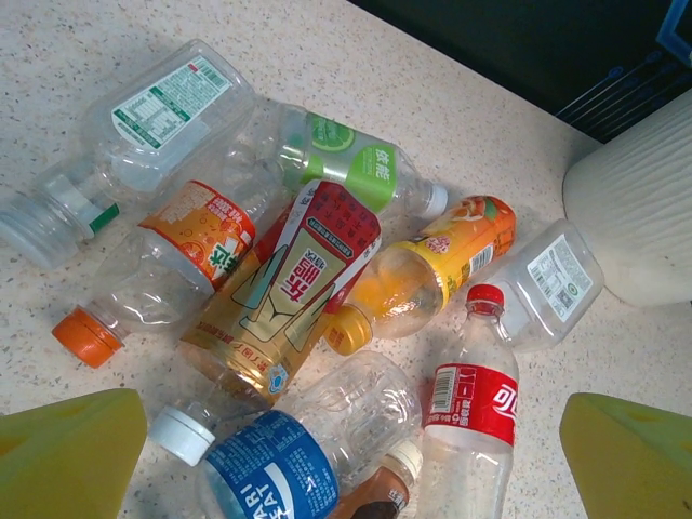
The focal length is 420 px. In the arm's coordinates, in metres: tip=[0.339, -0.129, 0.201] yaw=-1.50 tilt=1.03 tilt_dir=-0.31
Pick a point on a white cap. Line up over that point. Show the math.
White cap: at (184, 437)
Going straight down, the gripper lands at: (201, 436)
Offset right in the picture ≈ -0.008 m
Offset up in the picture ≈ 0.000 m
Picture right, in the arm's axes = (cos(yaw), sin(yaw)) = (cos(-1.50), sin(-1.50)) = (0.071, -0.997)
Picture up, in the arm's axes = (-sin(yaw), cos(yaw)) = (0.997, 0.071)
Move = offset right · picture right + offset up · picture up = -0.008 · (0.071, -0.997) + 0.000 · (0.997, 0.071) = (-0.001, 0.008) m
Goal = tip + move = (0.339, -0.129) + (-0.001, 0.008) = (0.338, -0.121) m
Length of the move = √((-0.001)² + 0.008²) = 0.008 m
Lined up before moving (within 0.02 m)? 0.008 < 0.02, so yes
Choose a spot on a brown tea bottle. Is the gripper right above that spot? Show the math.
Brown tea bottle: at (381, 497)
Going straight down, the gripper lands at: (201, 436)
Offset right in the picture ≈ 0.109 m
Offset up in the picture ≈ -0.030 m
Picture right, in the arm's axes = (cos(yaw), sin(yaw)) = (cos(-1.50), sin(-1.50)) = (0.071, -0.997)
Picture up, in the arm's axes = (-sin(yaw), cos(yaw)) = (0.997, 0.071)
Move = offset right · picture right + offset up · picture up = 0.109 · (0.071, -0.997) + (-0.030) · (0.997, 0.071) = (-0.022, -0.111) m
Goal = tip + move = (0.339, -0.129) + (-0.022, -0.111) = (0.317, -0.240) m
Length of the move = √((-0.022)² + (-0.111)²) = 0.113 m
Lined up (within 0.02 m)? 0.113 ≥ 0.02, so no
